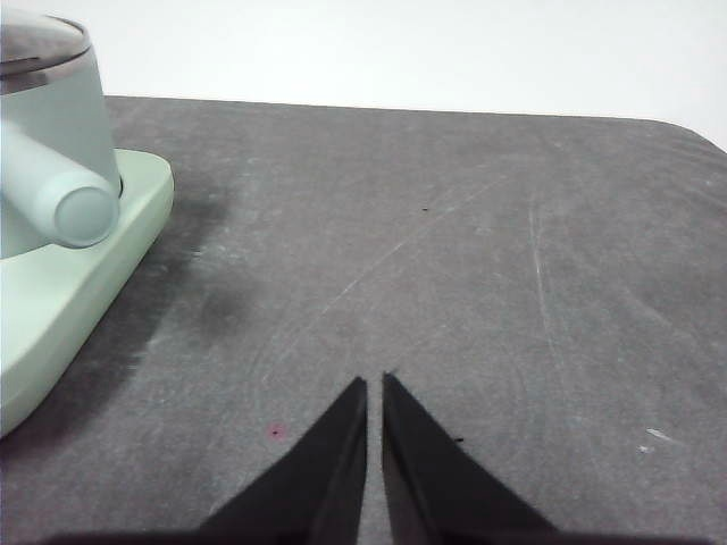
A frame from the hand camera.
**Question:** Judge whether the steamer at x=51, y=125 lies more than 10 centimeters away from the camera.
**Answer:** yes

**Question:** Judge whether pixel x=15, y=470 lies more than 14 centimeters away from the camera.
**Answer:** yes

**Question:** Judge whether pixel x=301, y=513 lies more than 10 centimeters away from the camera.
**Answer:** no

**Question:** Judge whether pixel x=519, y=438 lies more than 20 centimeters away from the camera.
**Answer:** yes

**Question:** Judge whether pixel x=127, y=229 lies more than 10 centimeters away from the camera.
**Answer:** yes

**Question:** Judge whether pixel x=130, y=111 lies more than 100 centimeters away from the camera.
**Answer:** no

